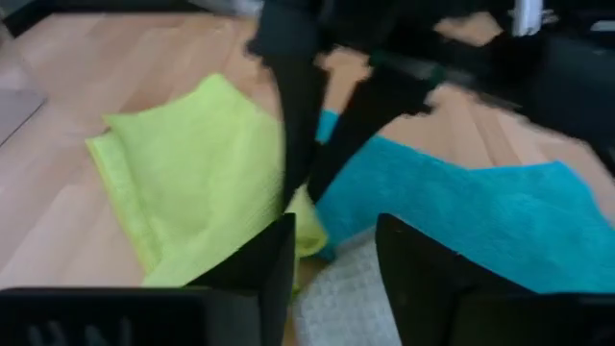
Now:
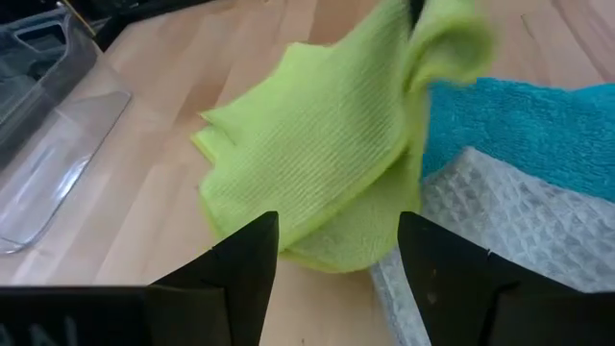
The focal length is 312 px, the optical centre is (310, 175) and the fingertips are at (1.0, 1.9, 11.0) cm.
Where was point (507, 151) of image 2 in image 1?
[422, 217]
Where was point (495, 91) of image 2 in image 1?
[416, 162]
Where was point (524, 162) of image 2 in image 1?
[434, 229]
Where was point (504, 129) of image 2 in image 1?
[420, 196]
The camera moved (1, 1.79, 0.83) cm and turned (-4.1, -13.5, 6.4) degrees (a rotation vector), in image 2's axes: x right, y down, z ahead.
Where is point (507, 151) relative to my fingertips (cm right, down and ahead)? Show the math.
In image 1: (422, 217)
Lens distortion: small
With the camera's turn undone = (422, 217) rotated by (4.1, 13.5, -6.4) degrees = (517, 180)
Disparity in y = 180 − 151 = 29 px
Pixels from centre = 180 − 175 = 5 px
Depth = (focal length × move down − pixels from centre × move ahead) ÷ disparity = (312 × 1.79 − 5 × 0.83) ÷ 29 = (558.48 − 4.15) ÷ 29 = 554.33 ÷ 29 = 19.1 cm
Right of the camera = (x − centre x) × depth ÷ focal length = (507 − 310) × 19.1 ÷ 312 = 12.1 cm
Down from the camera = (y − centre y) × depth ÷ focal length = (151 − 175) × 19.1 ÷ 312 = -1.5 cm
From the fingertips = (right, down, depth) − fingertips = (12.1, -1.5, 19.1) − (1.0, 1.9, 11.0) = (11.1, -3.4, 8.1) cm
Is that point where the fingertips would close? no
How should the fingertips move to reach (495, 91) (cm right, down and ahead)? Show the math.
In image 1: (416, 162)
Lens distortion: small
With the camera's turn undone = (416, 162) rotated by (4.1, 13.5, -6.4) degrees = (504, 119)
Disparity in y = 119 − 91 = 28 px
Pixels from centre = 119 − 175 = -56 px
Depth = (focal length × move down − pixels from centre × move ahead) ÷ disparity = (312 × 1.79 − (-56) × 0.83) ÷ 28 = (558.48 − (-46.48)) ÷ 28 = 604.96 ÷ 28 = 21.6 cm
Right of the camera ≈ 13.0 cm
Down from the camera ≈ -5.9 cm
From the fingertips = (right, down, depth) − fingertips = (13.0, -5.9, 21.6) − (1.0, 1.9, 11.0) = (12.0, -7.8, 10.6) cm
Is that point where the fingertips would close? no
